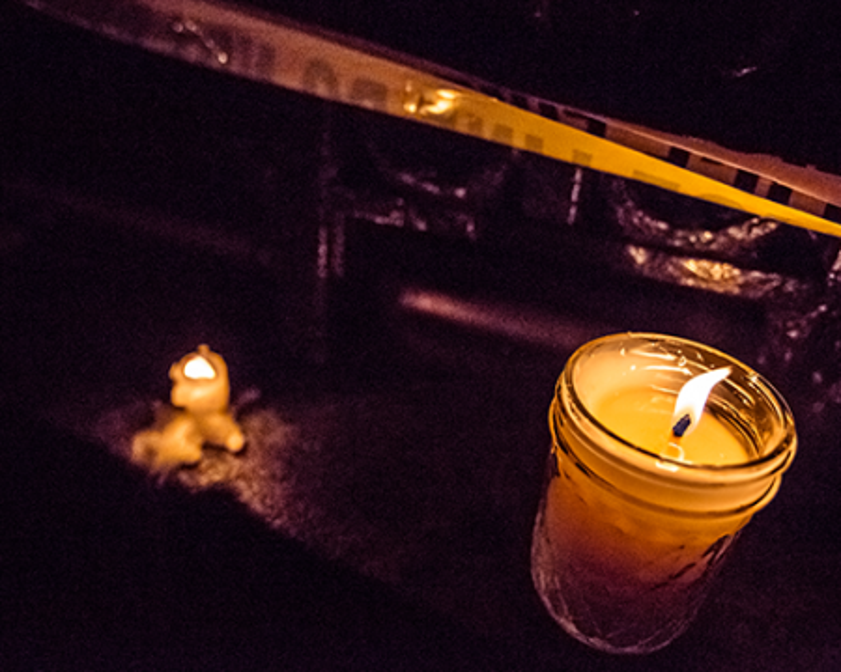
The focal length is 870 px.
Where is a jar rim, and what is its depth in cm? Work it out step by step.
Location: (671, 463)
Opposite edges: (561, 374), (793, 454)
Size in pixels = √((793 - 561)² + (454 - 374)²) = 245 px
Real size ≈ 7.3 cm
Distance = focal length × real size / size in pixels = 870 × 7.3 / 245 = 25.9 cm
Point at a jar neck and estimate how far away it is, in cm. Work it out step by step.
Location: (660, 473)
Opposite edges: (554, 437), (767, 503)
Size in pixels = √((767 - 554)² + (503 - 437)²) = 223 px
Real size ≈ 6.7 cm
Distance = focal length × real size / size in pixels = 870 × 6.7 / 223 = 26.1 cm
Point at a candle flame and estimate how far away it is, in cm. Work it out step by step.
Location: (694, 400)
Opposite edges: (673, 432), (727, 366)
Size in pixels = √((727 - 673)² + (432 - 366)²) = 85 px
Real size ≈ 2.8 cm
Distance = focal length × real size / size in pixels = 870 × 2.8 / 85 = 28.7 cm
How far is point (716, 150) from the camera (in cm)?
27.4
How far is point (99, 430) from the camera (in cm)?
39.2
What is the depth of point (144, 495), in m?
0.37
